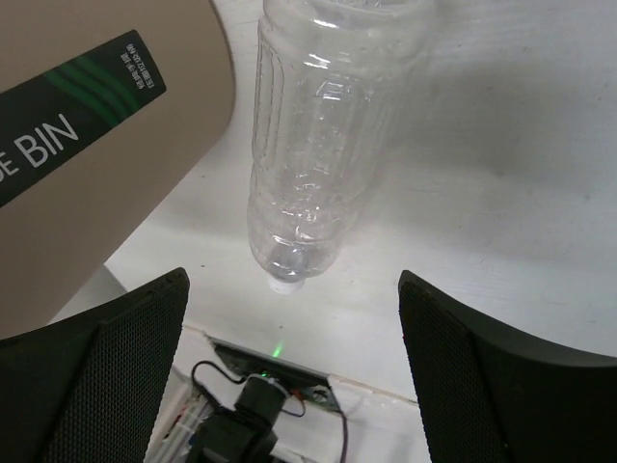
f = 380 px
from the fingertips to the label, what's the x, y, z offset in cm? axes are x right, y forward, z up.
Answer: (-8.3, -1.8, 6.0)
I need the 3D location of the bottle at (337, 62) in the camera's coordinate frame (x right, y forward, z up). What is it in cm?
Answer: (1.0, 13.4, 6.2)
